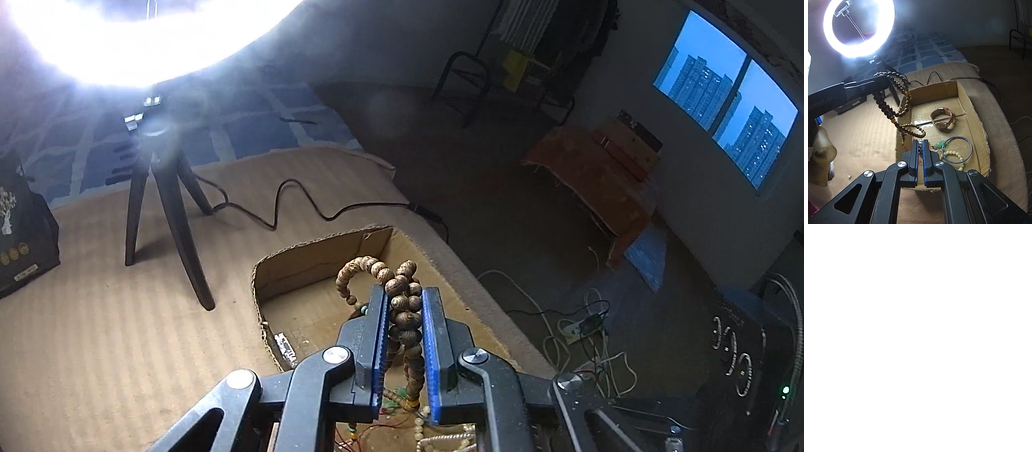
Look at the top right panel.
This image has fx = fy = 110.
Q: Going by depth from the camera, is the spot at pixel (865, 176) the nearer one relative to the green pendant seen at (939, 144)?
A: Yes.
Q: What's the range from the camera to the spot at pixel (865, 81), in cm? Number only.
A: 11.3
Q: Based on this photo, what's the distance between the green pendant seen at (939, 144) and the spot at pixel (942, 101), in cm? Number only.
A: 14.1
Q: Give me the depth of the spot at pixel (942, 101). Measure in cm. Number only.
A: 33.5
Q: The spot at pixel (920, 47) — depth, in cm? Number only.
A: 79.8
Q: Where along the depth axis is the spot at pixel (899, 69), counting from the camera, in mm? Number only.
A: 622
